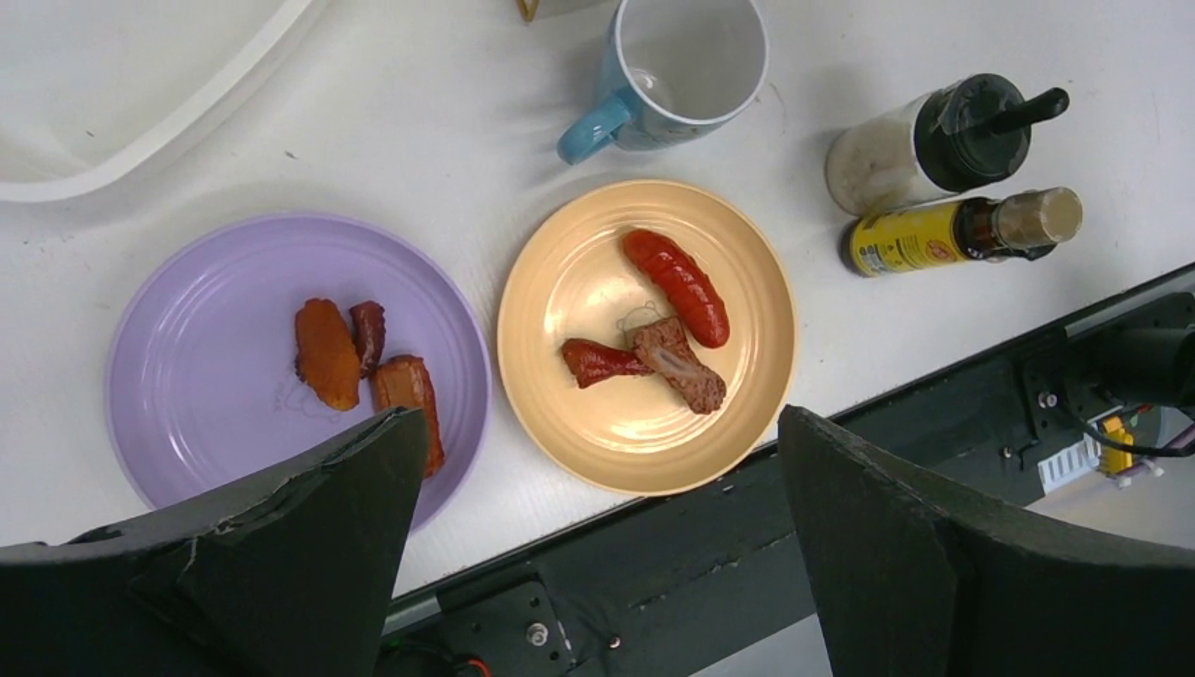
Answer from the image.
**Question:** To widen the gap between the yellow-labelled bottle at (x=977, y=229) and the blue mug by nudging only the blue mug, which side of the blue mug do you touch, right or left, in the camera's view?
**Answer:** Right.

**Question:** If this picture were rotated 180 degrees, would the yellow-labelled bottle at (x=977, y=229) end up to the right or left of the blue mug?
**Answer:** Left.

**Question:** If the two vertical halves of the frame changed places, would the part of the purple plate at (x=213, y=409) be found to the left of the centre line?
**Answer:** No.

